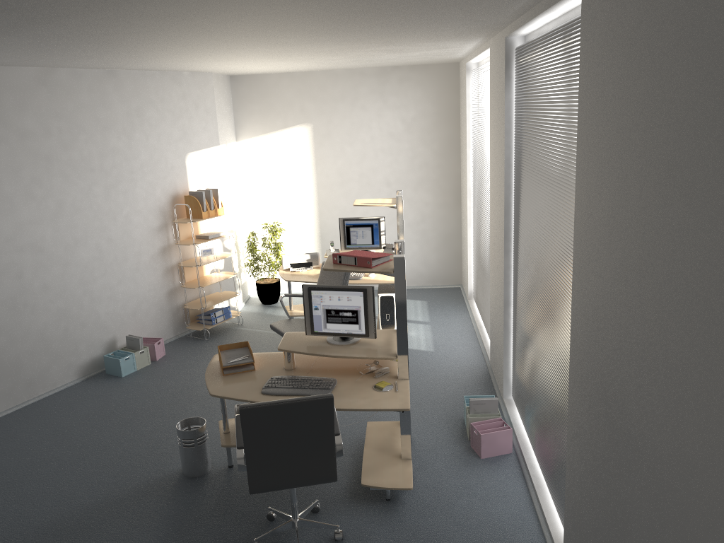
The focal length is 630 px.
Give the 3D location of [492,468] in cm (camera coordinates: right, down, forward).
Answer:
(91, 138, 438)

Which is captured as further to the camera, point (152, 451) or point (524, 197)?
point (152, 451)

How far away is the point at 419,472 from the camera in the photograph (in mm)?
4380

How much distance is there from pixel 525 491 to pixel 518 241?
177 centimetres

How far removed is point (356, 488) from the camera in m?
4.23

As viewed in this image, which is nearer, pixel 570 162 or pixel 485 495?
pixel 570 162

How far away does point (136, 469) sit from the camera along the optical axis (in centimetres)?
461

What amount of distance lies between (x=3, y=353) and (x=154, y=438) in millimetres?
1718

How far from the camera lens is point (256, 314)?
8.02 metres

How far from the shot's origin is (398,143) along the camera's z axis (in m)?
8.34

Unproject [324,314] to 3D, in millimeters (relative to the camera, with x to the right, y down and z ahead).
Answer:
(-260, 299, 4384)

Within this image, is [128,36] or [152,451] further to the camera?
[152,451]

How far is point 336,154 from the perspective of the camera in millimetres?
8426

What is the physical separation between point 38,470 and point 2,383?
1304 mm

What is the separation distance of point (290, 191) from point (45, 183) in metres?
3.42

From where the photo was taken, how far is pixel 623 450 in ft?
7.63

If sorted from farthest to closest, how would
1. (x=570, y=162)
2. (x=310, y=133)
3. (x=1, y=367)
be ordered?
(x=310, y=133), (x=1, y=367), (x=570, y=162)

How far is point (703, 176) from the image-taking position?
1.64 metres

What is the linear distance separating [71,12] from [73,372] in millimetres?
4184

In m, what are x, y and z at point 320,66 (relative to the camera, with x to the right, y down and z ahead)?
(-0.49, -2.44, 7.49)

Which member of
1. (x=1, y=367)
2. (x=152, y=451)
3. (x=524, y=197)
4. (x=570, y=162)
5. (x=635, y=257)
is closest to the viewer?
(x=635, y=257)

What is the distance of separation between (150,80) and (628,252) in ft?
19.2

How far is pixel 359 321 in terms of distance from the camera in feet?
14.2
